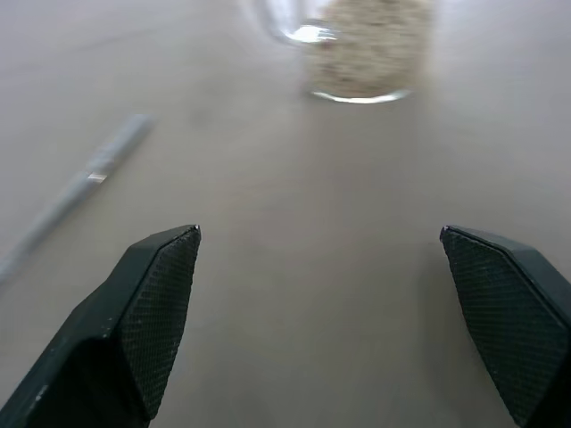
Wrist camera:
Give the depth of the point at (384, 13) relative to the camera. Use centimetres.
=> About 14.0 centimetres.
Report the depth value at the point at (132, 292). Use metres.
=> About 0.062 metres.
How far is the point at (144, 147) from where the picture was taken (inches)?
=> About 6.4 inches.
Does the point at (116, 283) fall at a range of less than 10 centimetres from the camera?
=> Yep.
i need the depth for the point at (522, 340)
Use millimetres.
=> About 66 millimetres.
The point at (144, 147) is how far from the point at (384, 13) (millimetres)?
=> About 119 millimetres.
